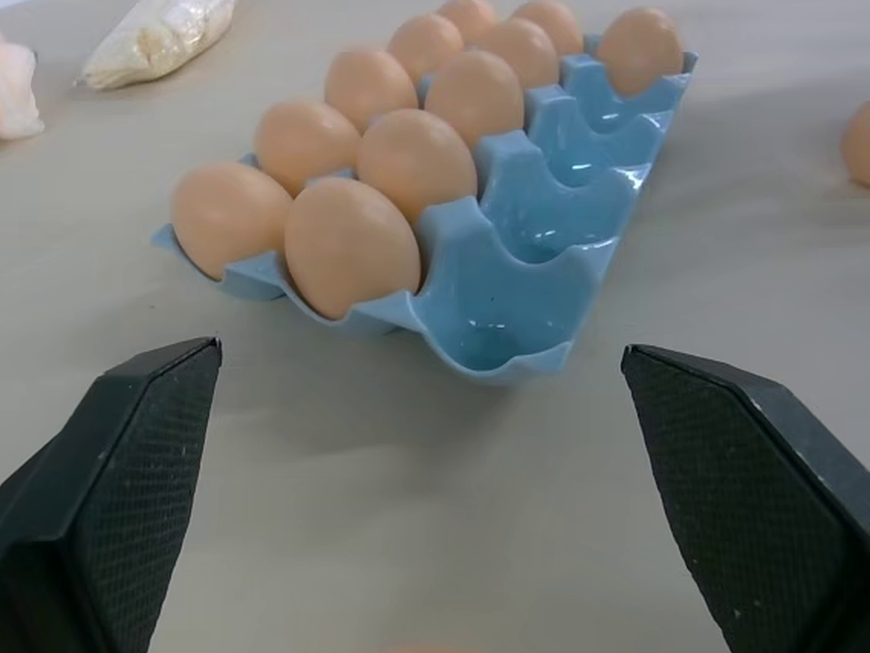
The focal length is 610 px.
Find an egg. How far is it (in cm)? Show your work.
Pixel: (352, 245)
Opposite edges: (325, 179), (368, 299)
Apparent size = √((368 - 325)² + (299 - 179)²) = 127 px
Physical size ≈ 3.9 cm
Distance from the camera = focal length · physical size / apparent size = 610 · 3.9 / 127 = 18.7 cm
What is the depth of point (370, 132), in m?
0.196
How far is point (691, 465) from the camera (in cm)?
8.1
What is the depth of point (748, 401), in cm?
7.2
